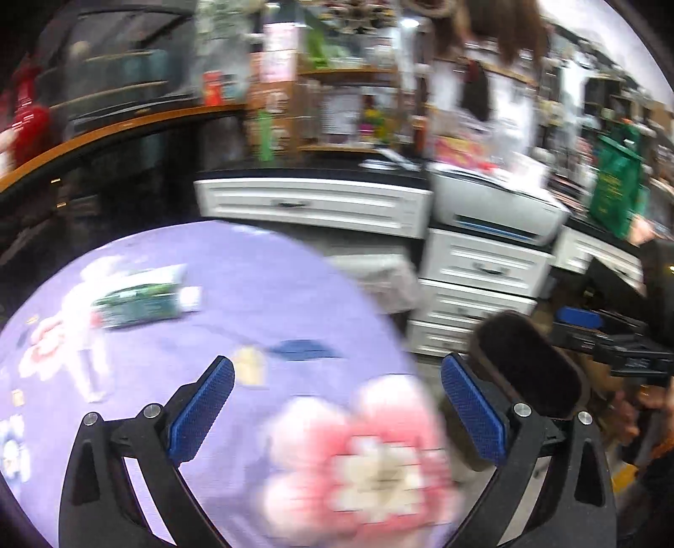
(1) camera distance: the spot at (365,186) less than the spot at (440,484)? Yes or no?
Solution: no
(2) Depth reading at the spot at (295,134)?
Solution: 87.5 centimeters
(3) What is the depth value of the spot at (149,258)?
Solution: 34.4 centimeters
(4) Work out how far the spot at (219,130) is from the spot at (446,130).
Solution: 109.5 centimeters
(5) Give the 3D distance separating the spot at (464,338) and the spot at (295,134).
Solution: 100.5 centimeters
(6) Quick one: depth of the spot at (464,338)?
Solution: 86.4 centimeters
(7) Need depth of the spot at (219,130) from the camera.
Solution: 106.3 centimeters
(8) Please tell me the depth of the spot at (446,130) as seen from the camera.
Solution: 57.8 centimeters
